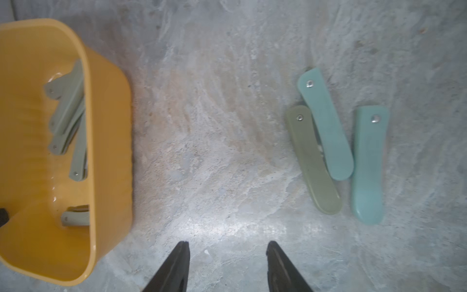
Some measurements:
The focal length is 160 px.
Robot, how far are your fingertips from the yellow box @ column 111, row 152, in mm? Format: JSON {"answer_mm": 156}
